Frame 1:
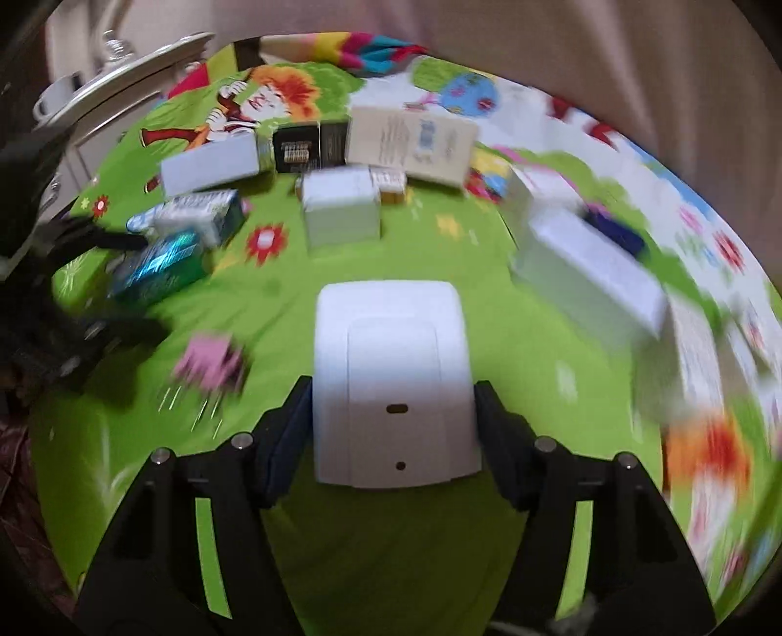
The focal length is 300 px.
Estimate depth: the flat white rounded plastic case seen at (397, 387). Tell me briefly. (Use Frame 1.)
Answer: It's about 10.2cm away.
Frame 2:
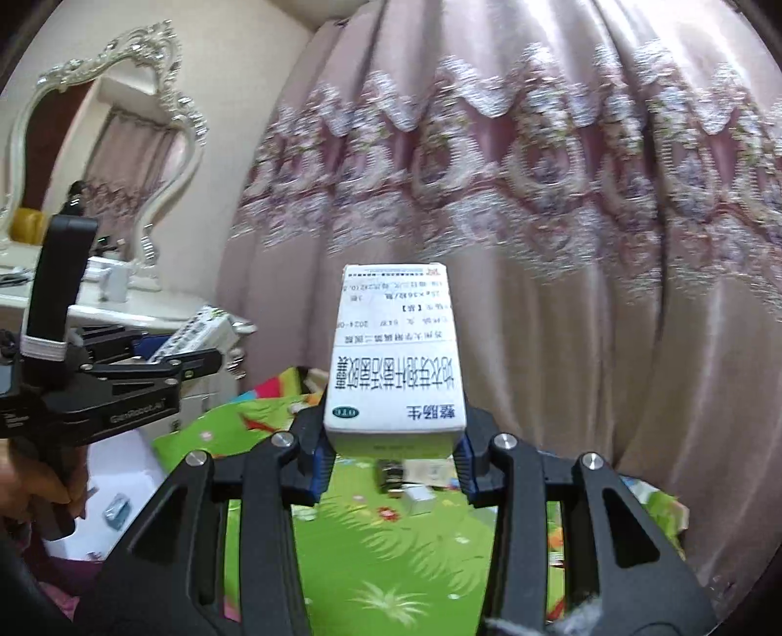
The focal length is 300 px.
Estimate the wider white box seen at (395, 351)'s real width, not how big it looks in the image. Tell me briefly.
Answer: roughly 4.0cm
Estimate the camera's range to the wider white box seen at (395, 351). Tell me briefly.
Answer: The depth is 9.5cm.
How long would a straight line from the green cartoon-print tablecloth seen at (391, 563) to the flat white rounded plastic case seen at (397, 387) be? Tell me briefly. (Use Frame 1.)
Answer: Around 7.8cm.
